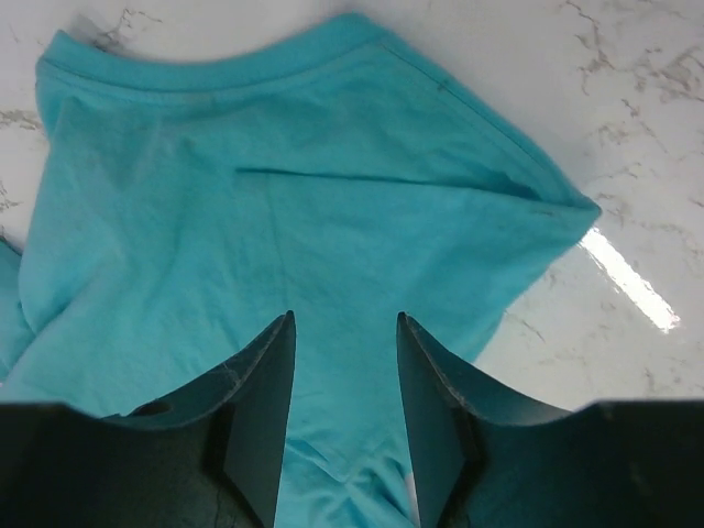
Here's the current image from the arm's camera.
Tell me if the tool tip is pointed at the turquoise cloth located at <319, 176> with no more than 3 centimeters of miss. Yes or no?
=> Yes
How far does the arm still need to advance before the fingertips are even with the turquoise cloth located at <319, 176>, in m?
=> 0.092
